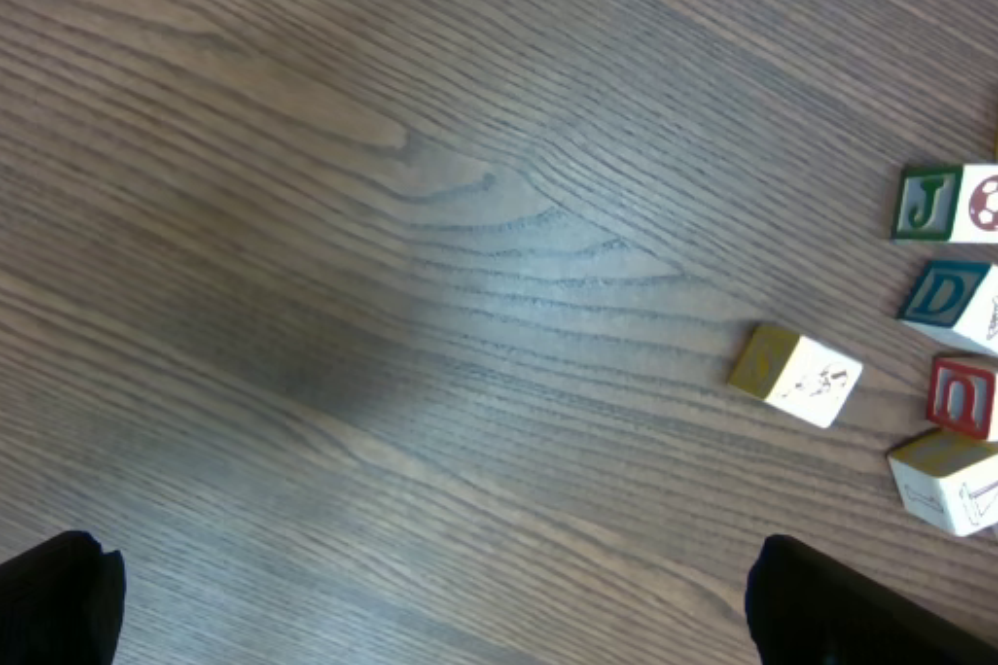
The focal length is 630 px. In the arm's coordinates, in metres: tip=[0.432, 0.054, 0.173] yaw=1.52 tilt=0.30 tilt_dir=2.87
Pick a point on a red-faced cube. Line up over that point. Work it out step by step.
Red-faced cube: pixel (979, 391)
Where the gripper would land: (382, 357)
Error right in the picture ≈ 0.252 m
Error up in the picture ≈ -0.009 m
Picture right, in the arm's axes = (cos(yaw), sin(yaw)) = (cos(1.52), sin(1.52)) = (0.051, 0.999)
Picture up, in the arm's axes = (-sin(yaw), cos(yaw)) = (-0.999, 0.051)
Move = error right * picture right + error up * picture up = 0.252 * (0.051, 0.999) + (-0.009) * (-0.999, 0.051) = (0.022, 0.251) m
Target = tip + move = (0.432, 0.054) + (0.022, 0.251) = (0.454, 0.305) m
Length of the move = sqrt(0.022^2 + 0.251^2) = 0.252 m
Lined up to begin with (within 0.02 m)? 0.252 >= 0.02, so no
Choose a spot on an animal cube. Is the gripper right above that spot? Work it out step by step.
Animal cube: pixel (792, 372)
Where the gripper would land: (382, 357)
Error right in the picture ≈ 0.162 m
Error up in the picture ≈ 0.000 m
Picture right, in the arm's axes = (cos(yaw), sin(yaw)) = (cos(1.52), sin(1.52)) = (0.051, 0.999)
Picture up, in the arm's axes = (-sin(yaw), cos(yaw)) = (-0.999, 0.051)
Move = error right * picture right + error up * picture up = 0.162 * (0.051, 0.999) + 0.000 * (-0.999, 0.051) = (0.008, 0.162) m
Target = tip + move = (0.432, 0.054) + (0.008, 0.162) = (0.440, 0.216) m
Length of the move = sqrt(0.008^2 + 0.162^2) = 0.162 m
Lined up (within 0.02 m)? 0.162 >= 0.02, so no
